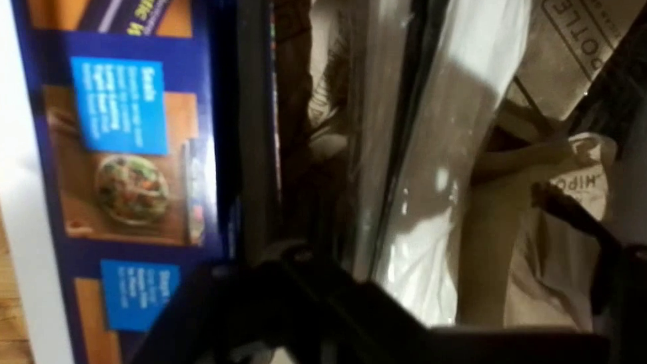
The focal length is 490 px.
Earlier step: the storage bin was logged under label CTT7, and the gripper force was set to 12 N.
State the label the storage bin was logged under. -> CTT7
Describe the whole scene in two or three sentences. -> A dark blue printed box with light blue labels and a picture of a round dish of food stands on the left. To its right are shiny clear or white plastic packaging and crumpled brown paper bags with dark printing. Dark, blurry gripper parts cover much of the bottom edge.
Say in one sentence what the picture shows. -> The picture shows a close-up of a dark blue printed box beside shiny plastic packaging and brown paper bags, with dark gripper parts at the bottom.
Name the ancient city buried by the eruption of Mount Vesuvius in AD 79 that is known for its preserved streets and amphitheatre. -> Pompeii
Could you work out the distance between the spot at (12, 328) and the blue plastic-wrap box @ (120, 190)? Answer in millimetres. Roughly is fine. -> Roughly 1252 millimetres
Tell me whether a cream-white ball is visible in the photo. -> No, there is no cream-white ball in view.
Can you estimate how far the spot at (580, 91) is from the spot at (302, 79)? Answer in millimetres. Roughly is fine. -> Roughly 103 millimetres
